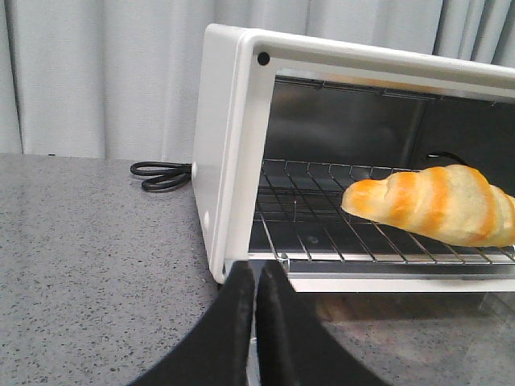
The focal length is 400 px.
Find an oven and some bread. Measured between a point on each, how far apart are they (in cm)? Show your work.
Oven: pixel (304, 117), depth: about 51.1 cm
Bread: pixel (447, 204), depth: about 28.2 cm
Gap in the image plane: about 12.2 cm
Depth gap = 51.1 - 28.2 = 22.9 cm
Distance = sqrt(gap in the image plane^2 + depth gap^2) = sqrt(12.2^2 + 22.9^2) = 25.9 cm
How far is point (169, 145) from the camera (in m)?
0.60
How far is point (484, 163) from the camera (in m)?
0.45
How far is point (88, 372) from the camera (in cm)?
24.0
